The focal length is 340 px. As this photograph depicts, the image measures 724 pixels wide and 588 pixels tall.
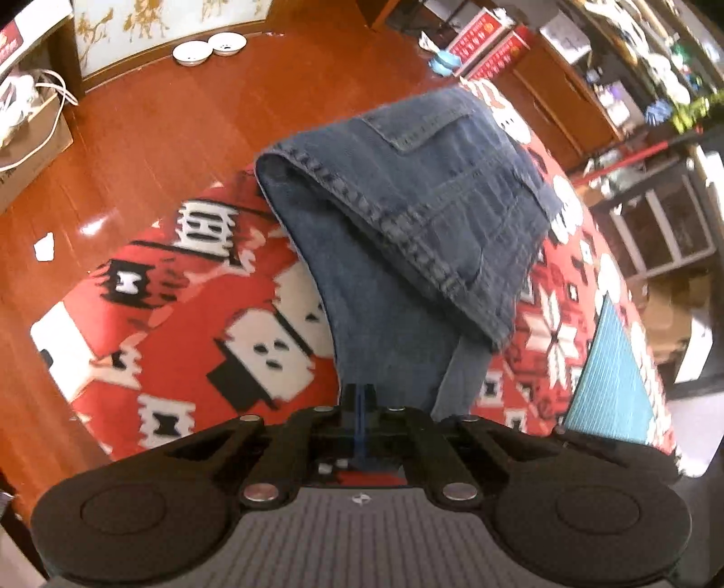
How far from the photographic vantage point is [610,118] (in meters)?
0.83

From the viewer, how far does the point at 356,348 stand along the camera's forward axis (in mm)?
185

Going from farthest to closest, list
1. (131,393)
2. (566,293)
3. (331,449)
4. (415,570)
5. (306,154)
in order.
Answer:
(566,293)
(306,154)
(131,393)
(331,449)
(415,570)

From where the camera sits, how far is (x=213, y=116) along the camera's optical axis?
733 millimetres

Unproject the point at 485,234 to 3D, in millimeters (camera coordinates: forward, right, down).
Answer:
(231, 91, -60)

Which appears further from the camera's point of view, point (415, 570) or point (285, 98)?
point (285, 98)

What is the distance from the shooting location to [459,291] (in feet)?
0.66

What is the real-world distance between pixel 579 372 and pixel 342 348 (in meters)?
0.29

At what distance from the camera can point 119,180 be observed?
603mm

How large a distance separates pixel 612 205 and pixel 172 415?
4.358 ft

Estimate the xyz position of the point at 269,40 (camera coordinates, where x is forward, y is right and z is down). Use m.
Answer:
(0.871, -0.330, -0.989)

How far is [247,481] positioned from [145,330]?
12.7 centimetres

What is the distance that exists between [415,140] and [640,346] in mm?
509

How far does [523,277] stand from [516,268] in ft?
0.04

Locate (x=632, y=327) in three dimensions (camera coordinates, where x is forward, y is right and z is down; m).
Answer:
(0.417, 0.443, 0.020)

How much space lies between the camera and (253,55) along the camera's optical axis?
2.720ft

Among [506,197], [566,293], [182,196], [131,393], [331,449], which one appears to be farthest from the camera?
[182,196]

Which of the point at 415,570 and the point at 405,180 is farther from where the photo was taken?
the point at 405,180

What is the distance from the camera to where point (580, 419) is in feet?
0.98

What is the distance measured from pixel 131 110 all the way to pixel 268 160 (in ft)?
2.89

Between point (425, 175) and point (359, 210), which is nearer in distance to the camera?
point (359, 210)

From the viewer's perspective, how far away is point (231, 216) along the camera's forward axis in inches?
7.24

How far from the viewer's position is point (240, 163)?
739mm
